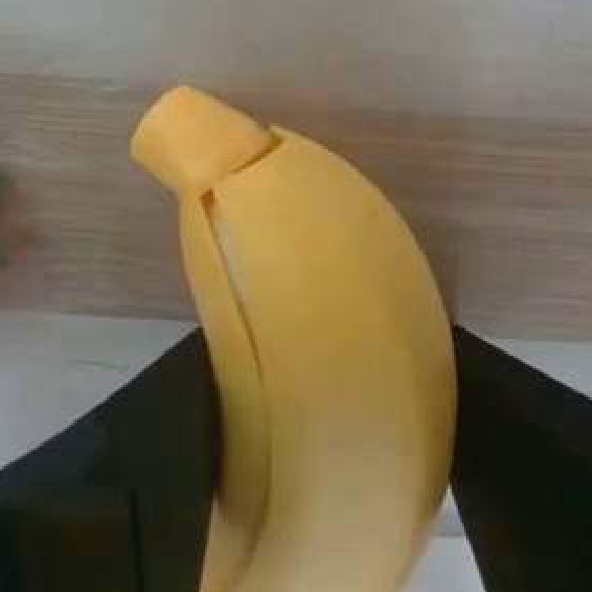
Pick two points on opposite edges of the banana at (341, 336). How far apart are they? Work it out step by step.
Actual size ~ 2.8 cm
Edge pixels: (211, 356), (447, 321)
Size in the image = sqrt((447 - 211)**2 + (356 - 321)**2) = 239 px
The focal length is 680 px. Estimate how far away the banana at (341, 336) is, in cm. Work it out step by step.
Depth = focal length * actual size / size in the image = 680 * 2.8 / 239 = 8.0 cm
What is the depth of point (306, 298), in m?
0.074
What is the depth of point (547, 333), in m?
0.110
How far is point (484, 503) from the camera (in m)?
0.085
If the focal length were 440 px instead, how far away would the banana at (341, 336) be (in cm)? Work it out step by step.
Depth = focal length * actual size / size in the image = 440 * 2.8 / 239 = 5.2 cm
